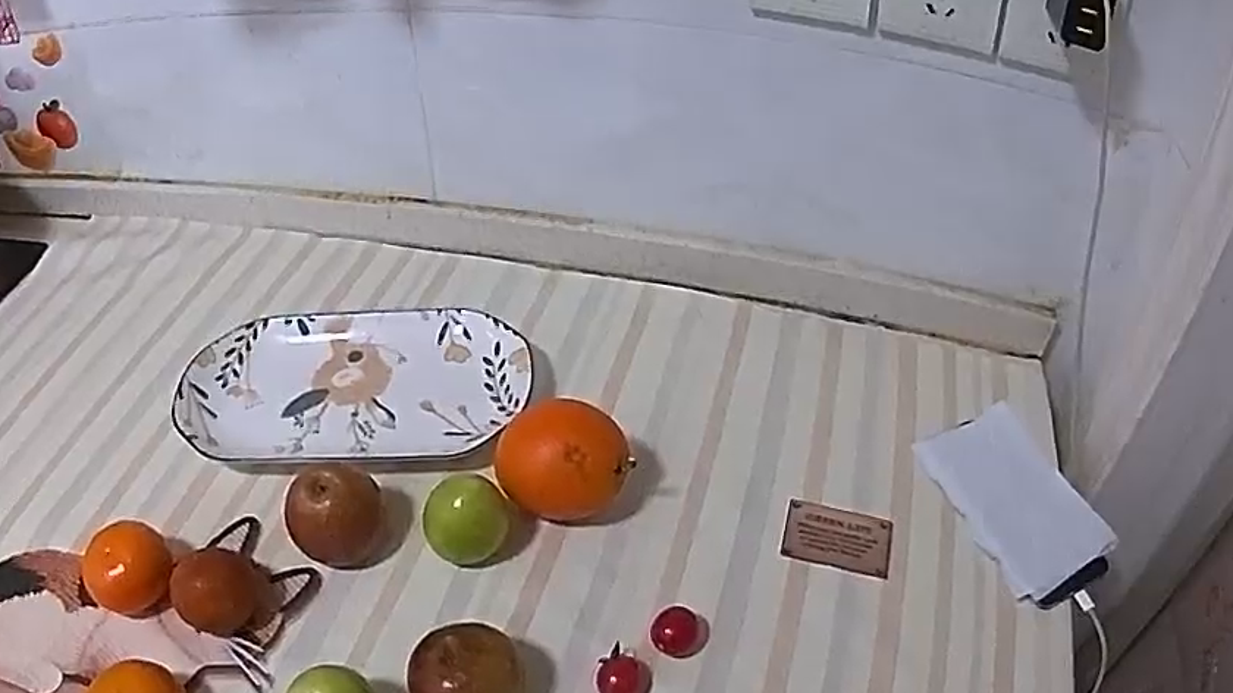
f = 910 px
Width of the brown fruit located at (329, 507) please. 0.062 m.
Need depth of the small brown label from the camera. 0.576 m.
